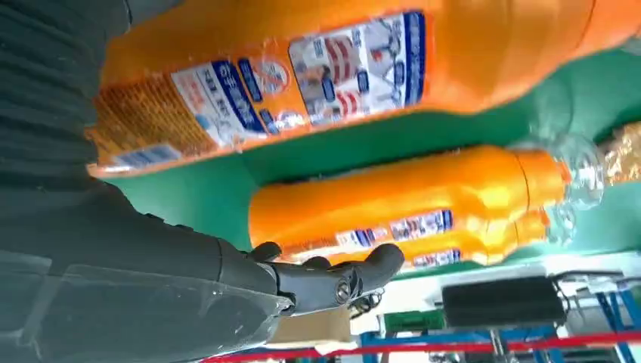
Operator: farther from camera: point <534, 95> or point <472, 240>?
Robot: point <472, 240>
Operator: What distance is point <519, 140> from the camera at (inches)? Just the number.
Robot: 10.8
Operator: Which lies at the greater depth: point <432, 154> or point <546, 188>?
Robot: point <432, 154>
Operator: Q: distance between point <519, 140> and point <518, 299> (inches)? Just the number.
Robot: 26.5
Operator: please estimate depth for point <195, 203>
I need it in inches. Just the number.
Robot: 14.1
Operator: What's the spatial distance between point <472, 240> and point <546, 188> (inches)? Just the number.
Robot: 4.1
